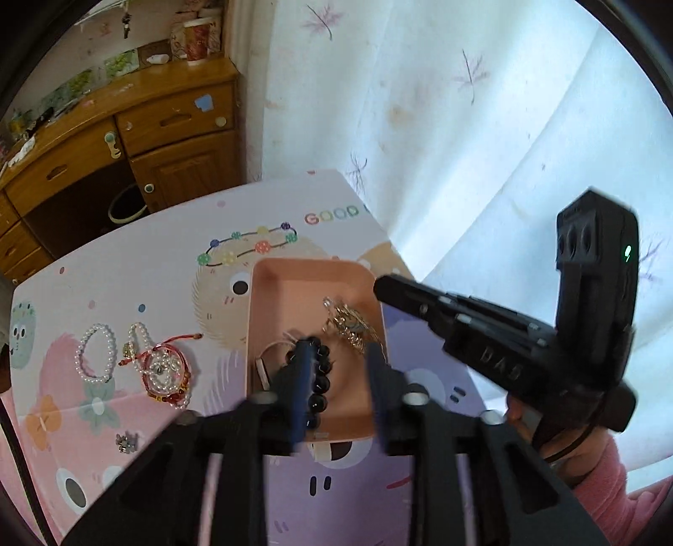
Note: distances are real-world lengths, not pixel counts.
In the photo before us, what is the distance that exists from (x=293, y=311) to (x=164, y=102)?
2.112 feet

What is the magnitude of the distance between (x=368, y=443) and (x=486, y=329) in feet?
0.661

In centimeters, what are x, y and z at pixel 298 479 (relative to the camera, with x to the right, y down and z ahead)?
(-3.6, 19.1, 20.0)

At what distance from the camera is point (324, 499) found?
0.193 metres

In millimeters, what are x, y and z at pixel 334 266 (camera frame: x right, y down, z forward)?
(-1, -20, 278)

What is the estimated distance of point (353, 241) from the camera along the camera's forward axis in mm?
346

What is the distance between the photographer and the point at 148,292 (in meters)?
0.254

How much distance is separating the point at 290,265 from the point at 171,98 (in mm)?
603

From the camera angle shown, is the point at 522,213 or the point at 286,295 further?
the point at 286,295

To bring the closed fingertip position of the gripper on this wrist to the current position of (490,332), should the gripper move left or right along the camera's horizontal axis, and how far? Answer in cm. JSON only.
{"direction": "right", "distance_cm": 6.4}

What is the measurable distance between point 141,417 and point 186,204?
0.291m

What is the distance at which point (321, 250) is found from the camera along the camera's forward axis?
32.9cm

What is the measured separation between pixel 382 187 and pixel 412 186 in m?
0.045

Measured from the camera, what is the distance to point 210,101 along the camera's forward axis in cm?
49.6

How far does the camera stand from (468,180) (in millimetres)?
258

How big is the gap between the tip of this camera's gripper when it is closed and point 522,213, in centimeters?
17.1

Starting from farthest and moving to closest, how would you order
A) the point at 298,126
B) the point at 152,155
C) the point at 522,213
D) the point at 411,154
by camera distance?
the point at 152,155 → the point at 298,126 → the point at 411,154 → the point at 522,213

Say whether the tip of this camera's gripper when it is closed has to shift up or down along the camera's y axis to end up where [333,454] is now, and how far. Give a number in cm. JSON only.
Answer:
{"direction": "down", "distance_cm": 13.4}

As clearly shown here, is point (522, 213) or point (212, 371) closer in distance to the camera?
point (522, 213)

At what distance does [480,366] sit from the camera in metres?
0.088

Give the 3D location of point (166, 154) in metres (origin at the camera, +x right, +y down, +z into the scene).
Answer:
(-0.489, -0.378, 0.563)

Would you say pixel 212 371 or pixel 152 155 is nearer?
pixel 212 371

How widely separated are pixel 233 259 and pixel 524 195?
307mm

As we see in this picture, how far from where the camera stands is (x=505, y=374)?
0.265 ft

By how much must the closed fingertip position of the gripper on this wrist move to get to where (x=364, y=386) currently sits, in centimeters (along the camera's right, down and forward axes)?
(3.1, 7.1, 12.6)

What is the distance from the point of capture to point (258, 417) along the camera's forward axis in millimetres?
64

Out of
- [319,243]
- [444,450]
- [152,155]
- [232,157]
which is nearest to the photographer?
[444,450]
